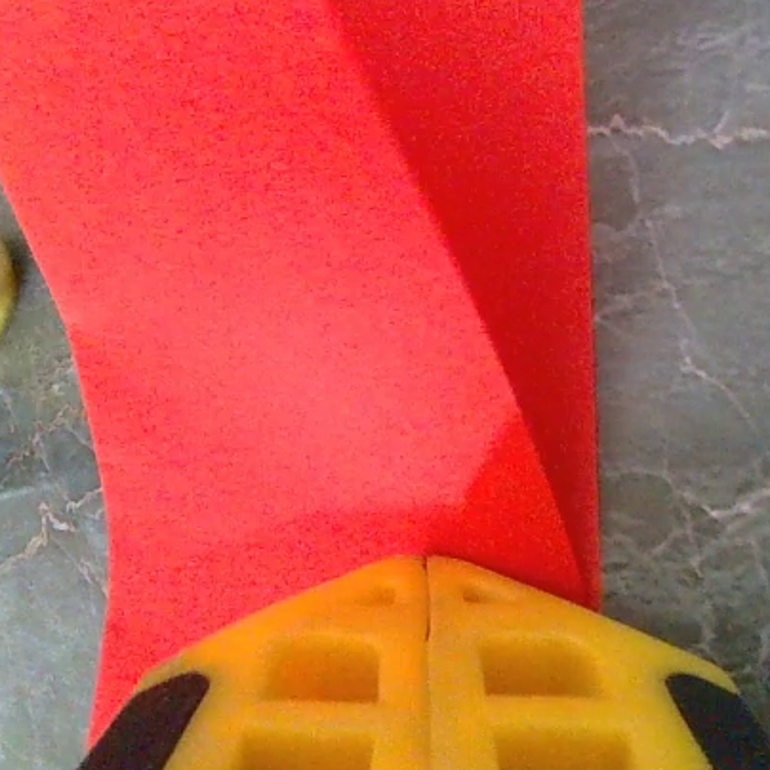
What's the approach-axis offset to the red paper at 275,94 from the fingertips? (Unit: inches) 0.9 inches along the approach axis.
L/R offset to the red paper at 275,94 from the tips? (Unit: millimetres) Should be 20 millimetres left.
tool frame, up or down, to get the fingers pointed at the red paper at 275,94 Move the gripper up.
